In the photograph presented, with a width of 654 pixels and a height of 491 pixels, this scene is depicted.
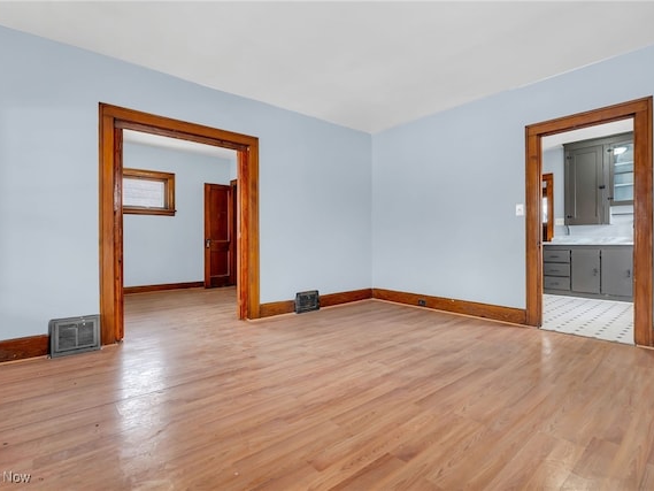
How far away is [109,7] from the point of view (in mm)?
2555

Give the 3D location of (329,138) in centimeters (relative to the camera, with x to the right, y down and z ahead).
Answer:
(4, -155, 506)

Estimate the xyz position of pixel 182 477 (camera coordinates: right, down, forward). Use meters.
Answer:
(-0.58, 0.94, 1.42)

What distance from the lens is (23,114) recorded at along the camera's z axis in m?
2.89

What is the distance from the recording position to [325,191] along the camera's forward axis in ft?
16.4

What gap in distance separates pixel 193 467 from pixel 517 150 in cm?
417

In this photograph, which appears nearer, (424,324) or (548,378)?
(548,378)

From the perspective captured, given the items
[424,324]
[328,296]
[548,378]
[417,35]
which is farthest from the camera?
[328,296]

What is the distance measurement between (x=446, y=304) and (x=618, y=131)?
407 cm

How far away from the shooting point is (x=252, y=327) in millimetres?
3929

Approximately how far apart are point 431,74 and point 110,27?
2872mm

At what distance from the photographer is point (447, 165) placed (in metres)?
4.58

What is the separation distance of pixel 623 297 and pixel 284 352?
5.40 metres

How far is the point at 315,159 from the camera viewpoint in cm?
488

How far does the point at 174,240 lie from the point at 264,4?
17.3ft

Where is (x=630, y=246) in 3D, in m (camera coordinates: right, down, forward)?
(4.58, 0.02, 5.17)

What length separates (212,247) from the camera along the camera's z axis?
7206mm

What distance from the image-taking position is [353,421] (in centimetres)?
186

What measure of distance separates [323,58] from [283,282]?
2.63 metres

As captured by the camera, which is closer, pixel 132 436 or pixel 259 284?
pixel 132 436

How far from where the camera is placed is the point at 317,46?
3.04 m

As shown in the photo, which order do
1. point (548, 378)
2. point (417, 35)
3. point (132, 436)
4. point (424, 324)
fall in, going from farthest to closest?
1. point (424, 324)
2. point (417, 35)
3. point (548, 378)
4. point (132, 436)

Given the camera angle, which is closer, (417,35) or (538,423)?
(538,423)
